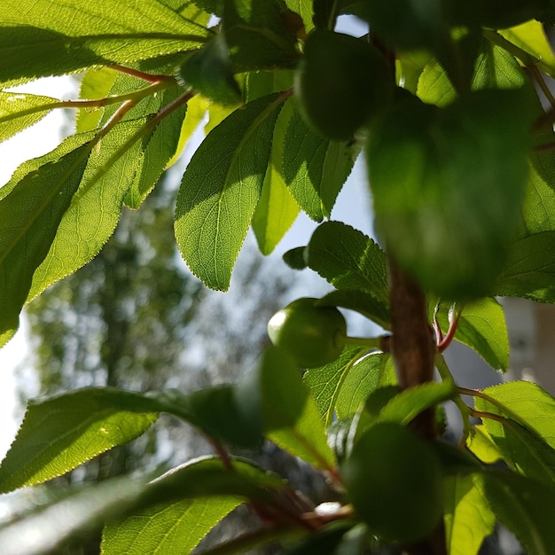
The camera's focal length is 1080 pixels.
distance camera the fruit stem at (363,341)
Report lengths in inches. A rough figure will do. Close to 10 in.
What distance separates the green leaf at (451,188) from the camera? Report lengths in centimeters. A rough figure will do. About 18 cm.
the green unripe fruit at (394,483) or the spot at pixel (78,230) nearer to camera Should be the green unripe fruit at (394,483).
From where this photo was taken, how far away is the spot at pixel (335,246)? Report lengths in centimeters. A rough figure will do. Estimated at 28 cm.
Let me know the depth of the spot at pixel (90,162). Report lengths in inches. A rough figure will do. It's roughly 13 in from the lens.
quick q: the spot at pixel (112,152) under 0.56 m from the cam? Yes
